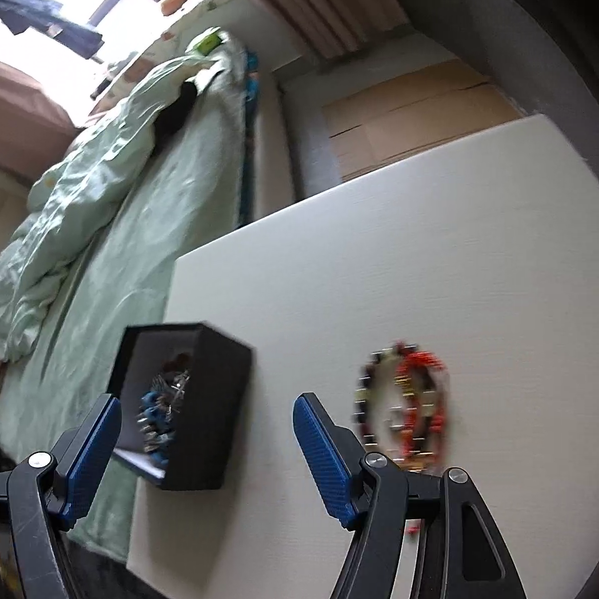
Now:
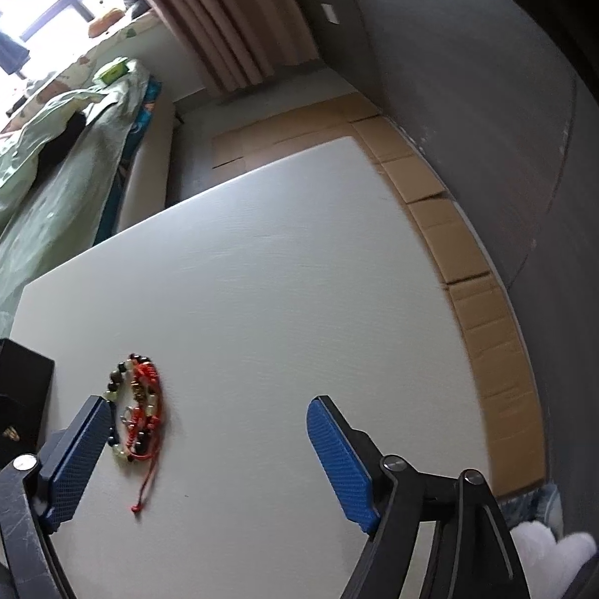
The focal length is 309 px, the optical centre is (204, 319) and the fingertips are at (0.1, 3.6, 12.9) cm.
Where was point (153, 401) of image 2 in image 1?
[431, 398]
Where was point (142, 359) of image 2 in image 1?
[410, 348]
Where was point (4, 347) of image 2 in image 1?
[202, 333]
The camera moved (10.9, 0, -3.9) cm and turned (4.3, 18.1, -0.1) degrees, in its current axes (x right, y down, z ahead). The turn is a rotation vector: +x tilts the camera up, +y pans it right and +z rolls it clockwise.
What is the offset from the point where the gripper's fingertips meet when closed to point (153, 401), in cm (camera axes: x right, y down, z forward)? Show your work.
Match in image 1: (431, 398)
Lens distortion: too large to triangulate
Depth by eye ~ 19.2 cm
Right of the camera ~ -3.3 cm
Down from the camera ~ 5.3 cm
From the fingertips = (right, down, depth) - fingertips = (-3.3, 5.3, 19.2) - (0.1, 3.6, 12.9) = (-3.4, 1.7, 6.3) cm
Between the fingers? no
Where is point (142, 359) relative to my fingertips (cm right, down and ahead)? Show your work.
Match in image 1: (410, 348)
Lens distortion: too large to triangulate
Depth by eye ~ 21.0 cm
Right of the camera = (x - centre x) * depth / focal length = (142 - 204) * 21.0 / 309 = -4.2 cm
Down from the camera = (y - centre y) * depth / focal length = (359 - 319) * 21.0 / 309 = 2.7 cm
From the fingertips = (right, down, depth) - fingertips = (-4.2, 2.7, 21.0) - (0.1, 3.6, 12.9) = (-4.3, -0.9, 8.1) cm
Between the fingers? no
